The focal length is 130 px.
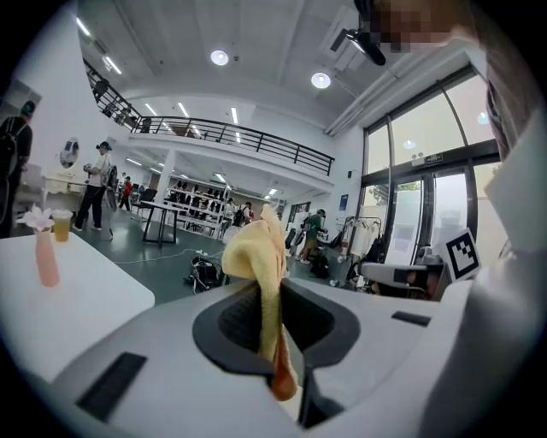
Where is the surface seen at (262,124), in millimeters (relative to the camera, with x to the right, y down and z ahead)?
(-322, -3154, 3929)

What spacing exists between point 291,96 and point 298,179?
3.290 meters

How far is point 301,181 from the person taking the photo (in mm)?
3919

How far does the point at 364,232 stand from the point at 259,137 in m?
4.159

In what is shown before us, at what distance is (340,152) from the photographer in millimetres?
3949

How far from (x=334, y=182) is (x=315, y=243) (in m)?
2.160

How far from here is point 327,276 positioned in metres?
2.549

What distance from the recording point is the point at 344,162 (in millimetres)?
3671

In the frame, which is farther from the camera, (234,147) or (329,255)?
(234,147)

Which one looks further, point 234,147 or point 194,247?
point 234,147

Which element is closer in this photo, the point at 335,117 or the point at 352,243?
the point at 352,243

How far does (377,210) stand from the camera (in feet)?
8.248

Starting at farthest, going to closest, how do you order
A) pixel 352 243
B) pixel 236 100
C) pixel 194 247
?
pixel 236 100 > pixel 352 243 > pixel 194 247

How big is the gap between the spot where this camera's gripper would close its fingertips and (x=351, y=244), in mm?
3623

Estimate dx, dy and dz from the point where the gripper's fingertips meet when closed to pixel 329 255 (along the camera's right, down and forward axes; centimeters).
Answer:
(130.4, 87.8, 260.3)

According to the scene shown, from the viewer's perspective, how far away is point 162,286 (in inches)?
40.03

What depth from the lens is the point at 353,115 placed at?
116.74 inches

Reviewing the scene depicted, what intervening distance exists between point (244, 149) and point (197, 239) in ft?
9.237

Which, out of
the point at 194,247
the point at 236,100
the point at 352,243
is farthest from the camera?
the point at 236,100

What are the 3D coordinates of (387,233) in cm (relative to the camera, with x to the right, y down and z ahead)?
(232.9, 39.0, 205.4)

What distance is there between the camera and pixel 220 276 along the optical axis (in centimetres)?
100.6

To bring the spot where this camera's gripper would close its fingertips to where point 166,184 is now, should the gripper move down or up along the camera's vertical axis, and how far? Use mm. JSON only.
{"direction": "up", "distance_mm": 977}

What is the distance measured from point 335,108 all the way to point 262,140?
3.196 metres

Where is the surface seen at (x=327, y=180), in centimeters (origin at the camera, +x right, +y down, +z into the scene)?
(184.8, -115.1, 397.9)

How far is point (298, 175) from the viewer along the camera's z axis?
3.874m

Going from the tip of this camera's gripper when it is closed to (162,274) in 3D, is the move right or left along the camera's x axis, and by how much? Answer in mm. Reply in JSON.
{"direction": "left", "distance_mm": 1347}

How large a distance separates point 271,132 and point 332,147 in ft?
7.847
